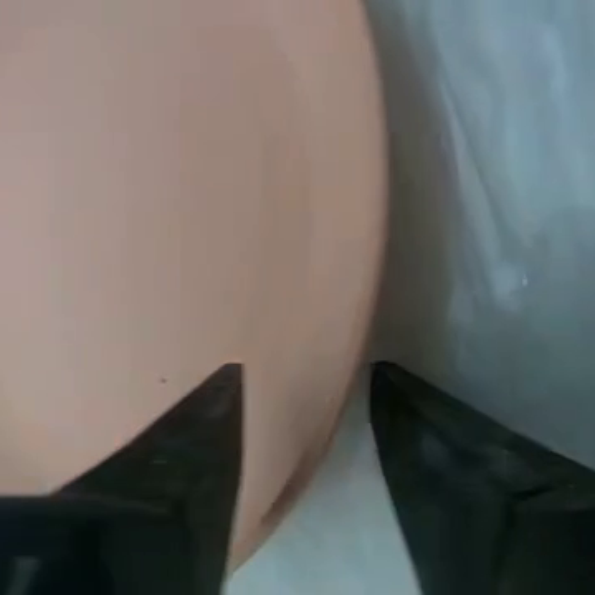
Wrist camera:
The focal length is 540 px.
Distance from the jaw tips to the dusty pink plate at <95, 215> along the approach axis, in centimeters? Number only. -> 4.8
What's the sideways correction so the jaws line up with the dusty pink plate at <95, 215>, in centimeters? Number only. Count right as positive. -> -5.6
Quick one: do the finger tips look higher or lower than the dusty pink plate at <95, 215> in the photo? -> lower
